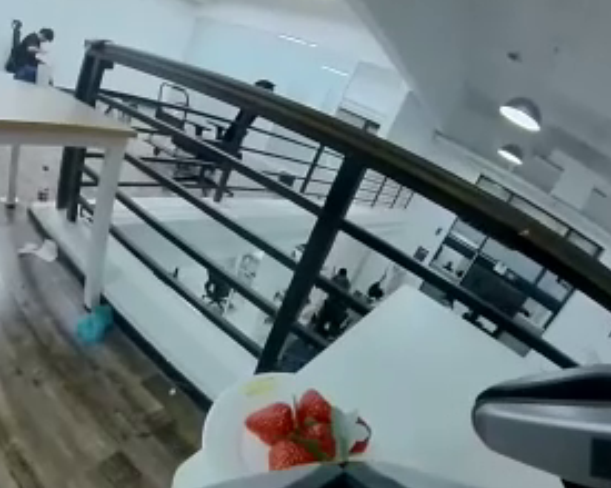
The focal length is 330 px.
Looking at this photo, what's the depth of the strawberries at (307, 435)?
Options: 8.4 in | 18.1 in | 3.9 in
8.4 in
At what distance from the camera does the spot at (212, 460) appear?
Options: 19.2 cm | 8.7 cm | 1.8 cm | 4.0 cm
19.2 cm
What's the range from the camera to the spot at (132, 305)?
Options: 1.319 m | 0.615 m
1.319 m
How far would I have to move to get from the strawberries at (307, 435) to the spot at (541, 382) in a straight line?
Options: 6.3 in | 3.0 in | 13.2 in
6.3 in
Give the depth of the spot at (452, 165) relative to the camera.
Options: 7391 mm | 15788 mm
7391 mm
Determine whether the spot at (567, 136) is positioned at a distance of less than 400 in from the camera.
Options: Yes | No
Yes
